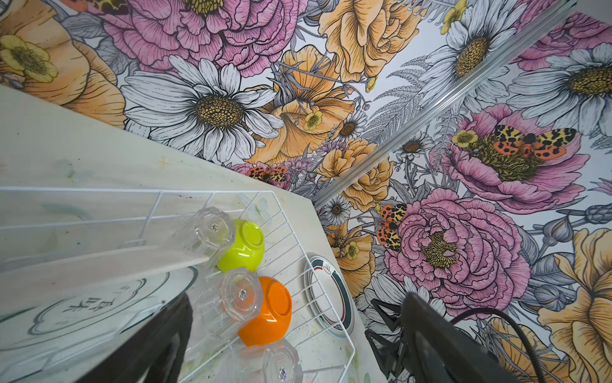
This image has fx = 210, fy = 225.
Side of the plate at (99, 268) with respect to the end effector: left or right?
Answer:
Left, I think.
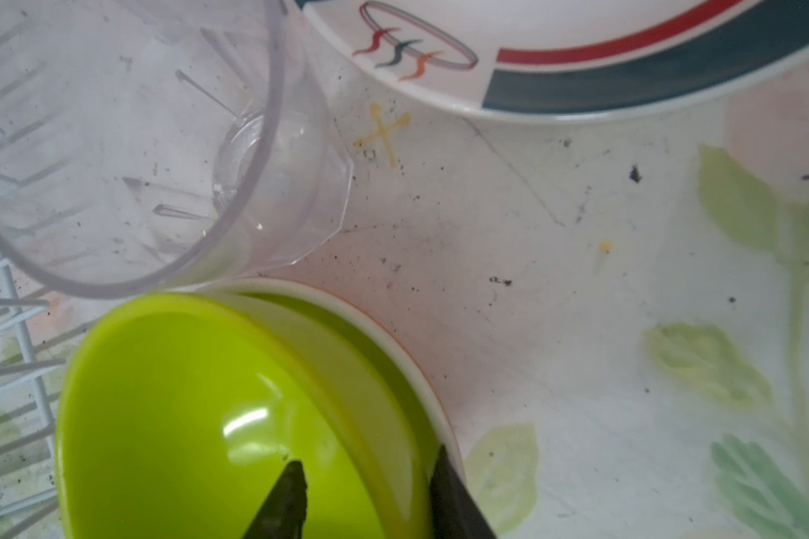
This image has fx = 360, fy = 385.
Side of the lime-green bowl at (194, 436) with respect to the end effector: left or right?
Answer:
Left, I think.
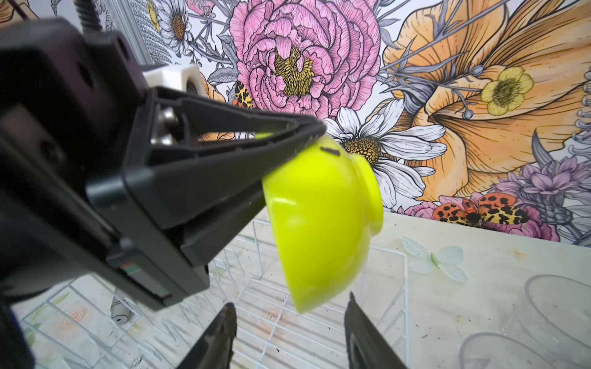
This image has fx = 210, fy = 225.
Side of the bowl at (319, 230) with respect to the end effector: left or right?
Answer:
Right, I think.
